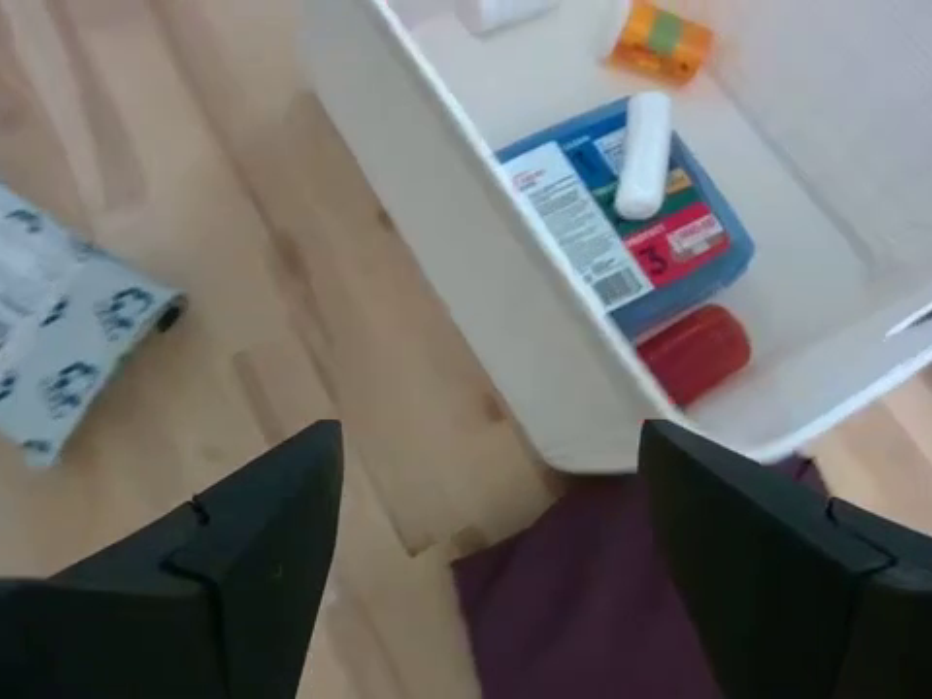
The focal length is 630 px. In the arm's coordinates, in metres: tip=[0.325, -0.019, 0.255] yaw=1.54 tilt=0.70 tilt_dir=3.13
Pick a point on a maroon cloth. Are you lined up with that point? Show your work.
Maroon cloth: at (581, 632)
Where the gripper would land if lowered straight down: (471, 539)
Error right in the image ≈ 0.049 m
Error up in the image ≈ -0.044 m
Image right, in the arm's axes = (cos(yaw), sin(yaw)) = (cos(1.54), sin(1.54)) = (0.031, 1.000)
Image up, in the arm's axes = (-sin(yaw), cos(yaw)) = (-1.000, 0.031)
Move = error right × image right + error up × image up = 0.049 × (0.031, 1.000) + (-0.044) × (-1.000, 0.031) = (0.046, 0.048) m
Target = tip + move = (0.325, -0.019) + (0.046, 0.048) = (0.371, 0.029) m
Distance to move = √(0.046² + 0.048²) = 0.066 m
Lined up (within 0.02 m)? 0.066 ≥ 0.02, so no
